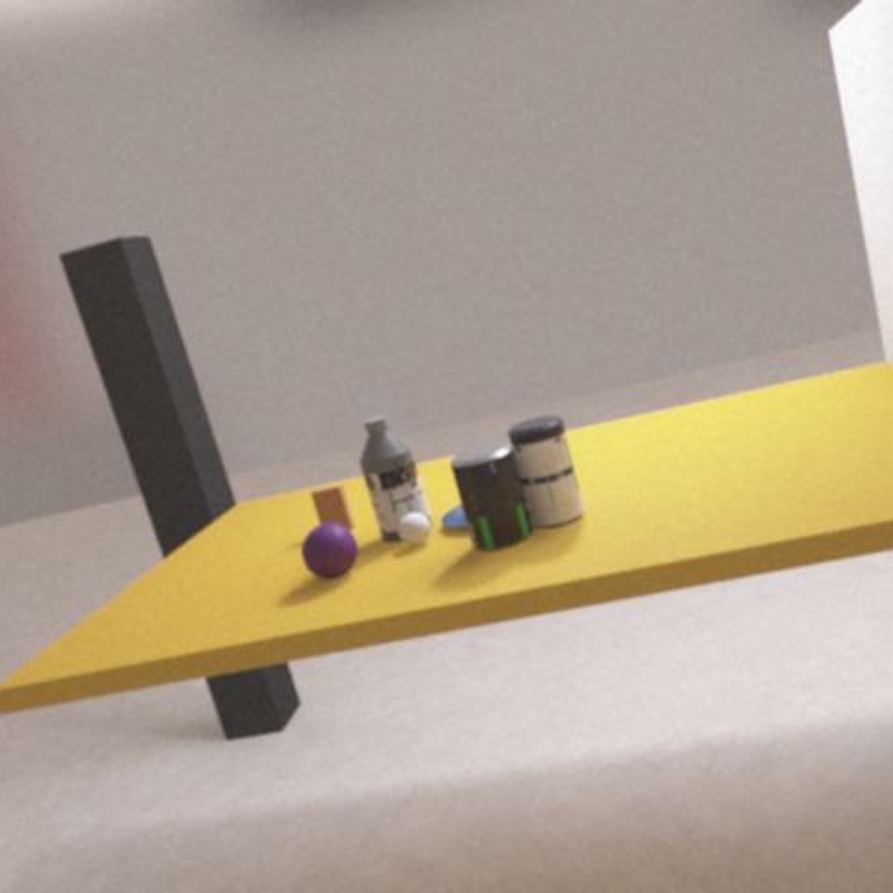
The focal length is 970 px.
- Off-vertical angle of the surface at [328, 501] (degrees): 1 deg
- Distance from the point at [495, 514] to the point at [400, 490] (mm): 186 mm
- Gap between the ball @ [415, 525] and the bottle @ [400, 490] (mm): 15 mm
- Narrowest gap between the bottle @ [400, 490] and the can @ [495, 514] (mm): 116 mm
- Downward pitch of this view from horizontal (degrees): 11 deg
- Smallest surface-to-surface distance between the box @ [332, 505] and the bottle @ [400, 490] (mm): 88 mm
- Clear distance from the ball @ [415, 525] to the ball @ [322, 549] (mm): 57 mm
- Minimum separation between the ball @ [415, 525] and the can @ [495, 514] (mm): 72 mm
